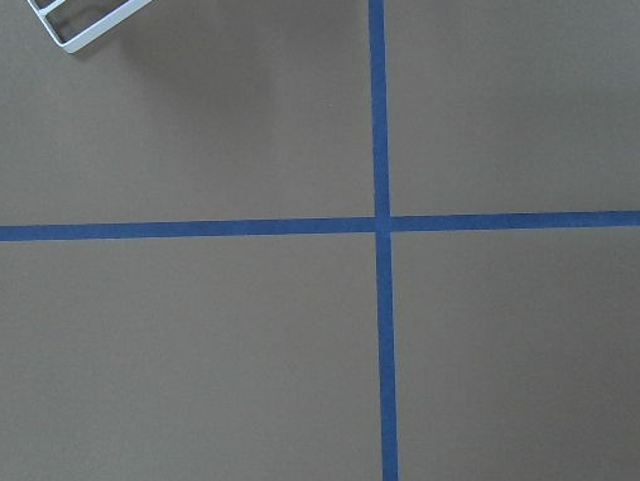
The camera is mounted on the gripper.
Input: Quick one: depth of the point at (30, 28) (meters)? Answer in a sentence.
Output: The camera is 0.380 m from the point at (30, 28).
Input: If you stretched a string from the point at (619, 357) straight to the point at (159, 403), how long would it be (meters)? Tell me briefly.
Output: Looks like 0.294 m.
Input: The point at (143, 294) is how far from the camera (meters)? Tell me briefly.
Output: Roughly 0.379 m.
